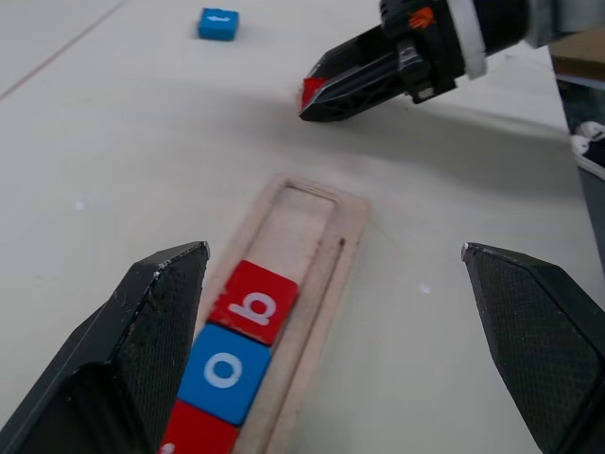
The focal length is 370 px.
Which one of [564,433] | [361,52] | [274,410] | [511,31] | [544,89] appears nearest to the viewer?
[564,433]

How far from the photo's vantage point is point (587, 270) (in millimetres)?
202

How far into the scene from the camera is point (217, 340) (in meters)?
0.155

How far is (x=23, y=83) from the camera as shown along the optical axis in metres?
0.250

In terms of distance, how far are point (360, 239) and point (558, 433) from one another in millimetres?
139

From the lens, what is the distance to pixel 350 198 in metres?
0.215

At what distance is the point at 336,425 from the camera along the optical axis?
0.147 metres

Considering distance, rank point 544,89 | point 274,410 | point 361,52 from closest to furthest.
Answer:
1. point 274,410
2. point 361,52
3. point 544,89

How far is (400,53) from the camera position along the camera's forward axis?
0.203 m

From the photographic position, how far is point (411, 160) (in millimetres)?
240

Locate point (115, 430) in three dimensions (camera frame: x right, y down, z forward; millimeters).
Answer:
(-31, 33, 61)

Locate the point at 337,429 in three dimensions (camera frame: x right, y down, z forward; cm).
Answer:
(1.4, 7.9, 14.6)

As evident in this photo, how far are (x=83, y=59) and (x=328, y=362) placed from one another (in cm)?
27.6

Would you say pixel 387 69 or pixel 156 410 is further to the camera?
pixel 387 69

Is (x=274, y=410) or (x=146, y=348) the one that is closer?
(x=146, y=348)

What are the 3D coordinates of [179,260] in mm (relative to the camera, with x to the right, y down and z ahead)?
(-27, 7, 83)

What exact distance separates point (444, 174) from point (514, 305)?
17.2 cm

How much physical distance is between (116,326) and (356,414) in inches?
4.66

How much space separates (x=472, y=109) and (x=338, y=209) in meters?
0.153

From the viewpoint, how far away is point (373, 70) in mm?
222

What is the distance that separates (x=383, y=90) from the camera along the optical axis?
226 millimetres

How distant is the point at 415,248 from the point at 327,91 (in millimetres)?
117

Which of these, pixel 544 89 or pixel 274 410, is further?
pixel 544 89
